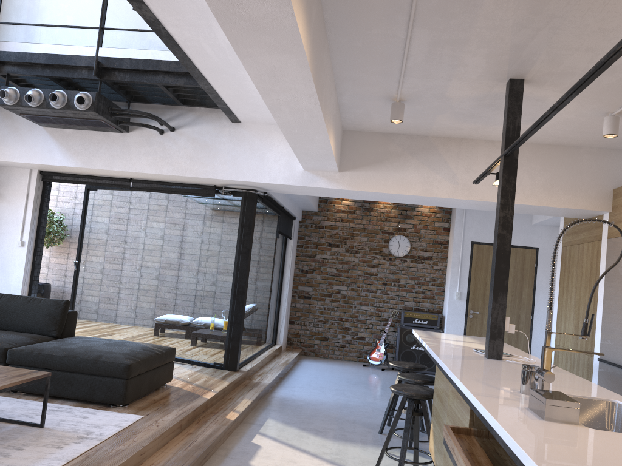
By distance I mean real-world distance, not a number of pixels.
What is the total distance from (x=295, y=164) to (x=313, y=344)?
4255mm

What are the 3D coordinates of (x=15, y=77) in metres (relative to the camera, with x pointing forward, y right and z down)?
(5.43, -2.98, -1.65)

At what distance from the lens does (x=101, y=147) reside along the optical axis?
5.80 m

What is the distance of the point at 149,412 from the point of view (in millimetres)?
4037

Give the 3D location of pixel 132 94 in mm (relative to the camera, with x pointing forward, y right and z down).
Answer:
(5591, -1850, -1520)

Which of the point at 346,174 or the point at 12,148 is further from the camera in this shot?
the point at 12,148

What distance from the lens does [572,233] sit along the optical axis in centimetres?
616

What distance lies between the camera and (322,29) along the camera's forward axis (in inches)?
125

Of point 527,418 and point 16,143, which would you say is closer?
point 527,418

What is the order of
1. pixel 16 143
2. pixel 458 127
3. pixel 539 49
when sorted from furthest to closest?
pixel 16 143, pixel 458 127, pixel 539 49

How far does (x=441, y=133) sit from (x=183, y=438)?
11.9 feet

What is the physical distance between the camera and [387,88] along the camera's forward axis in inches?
167

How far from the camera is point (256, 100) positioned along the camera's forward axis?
4855 millimetres

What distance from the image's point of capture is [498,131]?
16.5 ft

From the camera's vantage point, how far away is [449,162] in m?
5.39

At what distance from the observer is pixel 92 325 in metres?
6.87

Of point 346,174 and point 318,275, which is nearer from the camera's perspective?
point 346,174

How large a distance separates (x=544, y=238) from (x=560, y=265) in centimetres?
192

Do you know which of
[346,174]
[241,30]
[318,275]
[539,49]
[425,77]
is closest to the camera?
[241,30]

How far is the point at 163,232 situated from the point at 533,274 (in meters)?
5.48

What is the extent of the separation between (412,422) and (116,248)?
457 centimetres

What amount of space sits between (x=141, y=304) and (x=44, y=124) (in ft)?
7.61

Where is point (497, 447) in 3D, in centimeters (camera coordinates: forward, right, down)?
(222, 77, 85)
